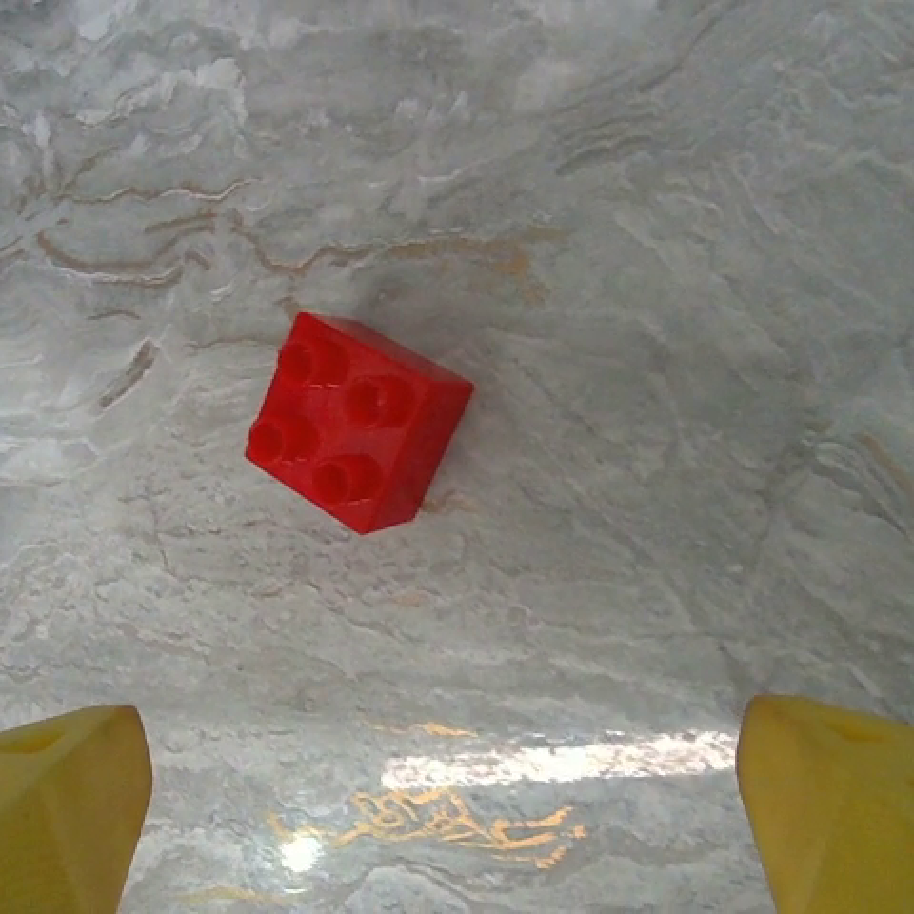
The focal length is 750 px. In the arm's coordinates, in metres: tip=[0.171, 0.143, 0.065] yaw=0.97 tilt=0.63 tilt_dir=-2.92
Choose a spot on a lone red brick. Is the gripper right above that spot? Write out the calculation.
Lone red brick: pixel (357, 423)
Going straight down, the gripper lands at: (574, 636)
Gap right in the picture ≈ -0.031 m
Gap up in the picture ≈ 0.040 m
Picture right, in the arm's axes = (cos(yaw), sin(yaw)) = (cos(0.97), sin(0.97)) = (0.565, 0.825)
Picture up, in the arm's axes = (-sin(yaw), cos(yaw)) = (-0.825, 0.565)
Move = gap right × picture right + gap up × picture up = -0.031 × (0.565, 0.825) + 0.040 × (-0.825, 0.565) = (-0.051, -0.003) m
New position = tip + move = (0.171, 0.143) + (-0.051, -0.003) = (0.120, 0.140) m
Distance to move = √((-0.051)² + (-0.003)²) = 0.051 m
Lined up (within 0.02 m)? 0.051 ≥ 0.02, so no
